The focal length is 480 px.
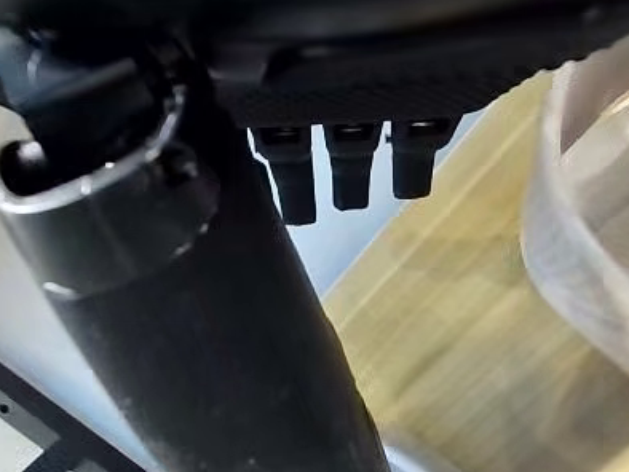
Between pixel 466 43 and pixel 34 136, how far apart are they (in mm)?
48

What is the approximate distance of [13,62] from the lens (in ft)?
0.163

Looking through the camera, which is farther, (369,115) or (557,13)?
(369,115)

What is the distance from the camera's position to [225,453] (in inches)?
2.79

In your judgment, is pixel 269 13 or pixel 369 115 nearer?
pixel 269 13

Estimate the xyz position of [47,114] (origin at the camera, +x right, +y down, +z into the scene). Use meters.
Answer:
(-0.029, -0.013, 0.052)

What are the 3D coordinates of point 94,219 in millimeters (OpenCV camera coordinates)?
(-24, -2, 52)

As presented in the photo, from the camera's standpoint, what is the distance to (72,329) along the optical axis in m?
0.060

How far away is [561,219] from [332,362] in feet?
0.313

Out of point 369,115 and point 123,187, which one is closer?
point 123,187

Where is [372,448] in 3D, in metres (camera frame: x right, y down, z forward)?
(0.011, 0.040, 0.090)

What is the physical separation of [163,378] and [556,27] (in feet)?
0.201

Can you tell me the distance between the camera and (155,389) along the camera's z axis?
0.064 meters

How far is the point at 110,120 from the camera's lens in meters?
0.053

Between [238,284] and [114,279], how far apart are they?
0.015 metres

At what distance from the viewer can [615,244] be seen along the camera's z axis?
0.176 meters

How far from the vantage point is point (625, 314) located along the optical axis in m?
0.129

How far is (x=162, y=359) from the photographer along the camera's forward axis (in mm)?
62

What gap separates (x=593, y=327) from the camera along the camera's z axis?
0.487 ft

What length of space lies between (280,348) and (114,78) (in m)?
0.040
